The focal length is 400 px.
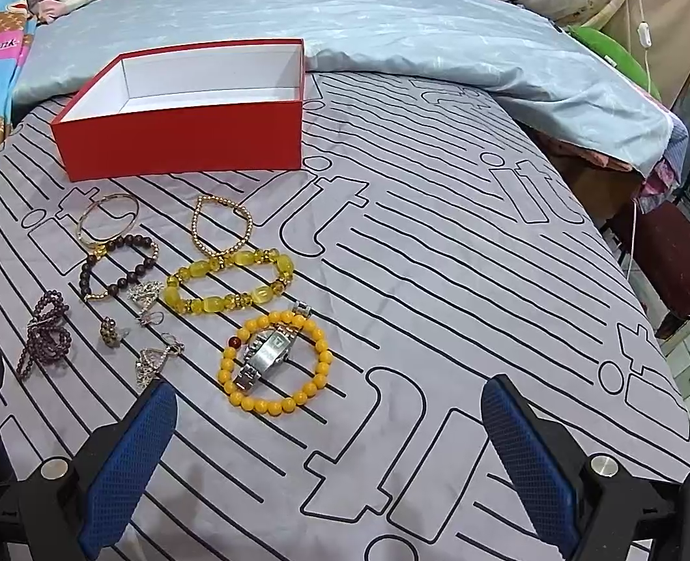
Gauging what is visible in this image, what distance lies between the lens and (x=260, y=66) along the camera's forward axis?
424mm

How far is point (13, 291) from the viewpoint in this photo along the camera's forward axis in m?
0.23

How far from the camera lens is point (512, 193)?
1.124 feet

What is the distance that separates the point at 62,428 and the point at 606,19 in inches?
60.33

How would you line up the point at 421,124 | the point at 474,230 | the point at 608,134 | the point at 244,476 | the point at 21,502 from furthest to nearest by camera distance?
the point at 608,134, the point at 421,124, the point at 474,230, the point at 244,476, the point at 21,502

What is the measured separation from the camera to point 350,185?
0.33m

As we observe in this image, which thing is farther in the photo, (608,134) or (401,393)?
(608,134)

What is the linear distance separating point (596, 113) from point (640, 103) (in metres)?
0.21

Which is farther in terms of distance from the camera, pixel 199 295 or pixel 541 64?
pixel 541 64

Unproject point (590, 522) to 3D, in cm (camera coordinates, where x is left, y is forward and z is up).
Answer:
(-4.6, 5.4, -4.5)

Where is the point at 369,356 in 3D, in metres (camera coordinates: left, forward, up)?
(-0.014, 0.234, -0.045)

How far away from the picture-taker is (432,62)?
48.8cm

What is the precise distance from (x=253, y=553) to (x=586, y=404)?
0.21 m

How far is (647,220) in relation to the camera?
2.504 feet

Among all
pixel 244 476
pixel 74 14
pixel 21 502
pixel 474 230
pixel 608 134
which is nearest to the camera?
pixel 21 502

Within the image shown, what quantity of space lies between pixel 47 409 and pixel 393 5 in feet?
2.86

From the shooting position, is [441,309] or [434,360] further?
[441,309]

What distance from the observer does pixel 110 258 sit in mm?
263

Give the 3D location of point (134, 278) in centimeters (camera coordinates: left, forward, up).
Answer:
(14.3, 24.9, 0.1)

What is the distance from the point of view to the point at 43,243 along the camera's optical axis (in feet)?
0.86

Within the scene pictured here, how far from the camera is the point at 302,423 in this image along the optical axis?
205mm

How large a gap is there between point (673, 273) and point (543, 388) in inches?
33.19

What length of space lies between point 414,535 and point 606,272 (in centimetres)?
26.2
